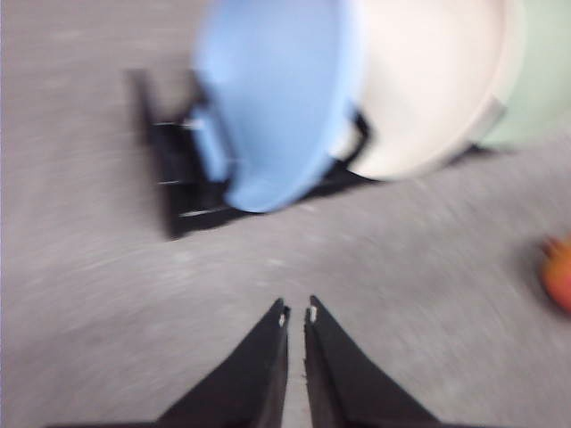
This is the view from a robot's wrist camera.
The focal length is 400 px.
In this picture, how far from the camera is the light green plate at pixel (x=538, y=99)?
roughly 41.4 cm
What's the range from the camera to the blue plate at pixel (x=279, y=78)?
roughly 33.0 cm
